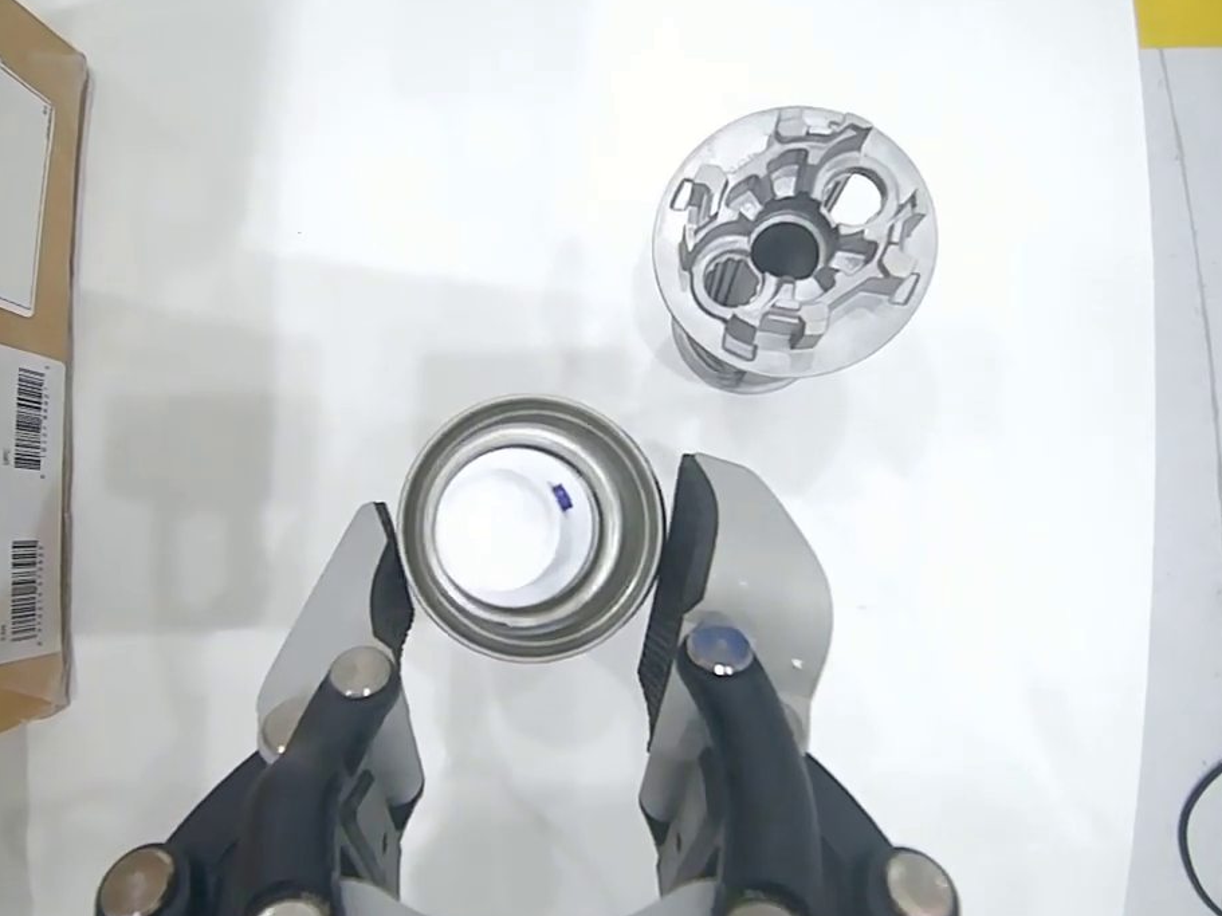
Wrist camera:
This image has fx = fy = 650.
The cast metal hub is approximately 5.8 cm in width.
